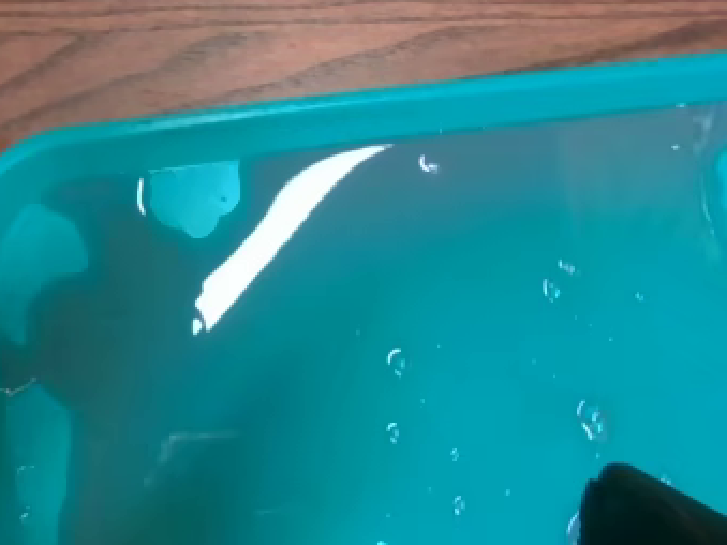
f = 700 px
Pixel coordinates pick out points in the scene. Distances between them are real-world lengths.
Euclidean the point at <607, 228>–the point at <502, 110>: 5.9 centimeters
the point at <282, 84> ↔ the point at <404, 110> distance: 4.3 centimeters
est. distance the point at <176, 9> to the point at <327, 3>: 5.3 centimeters
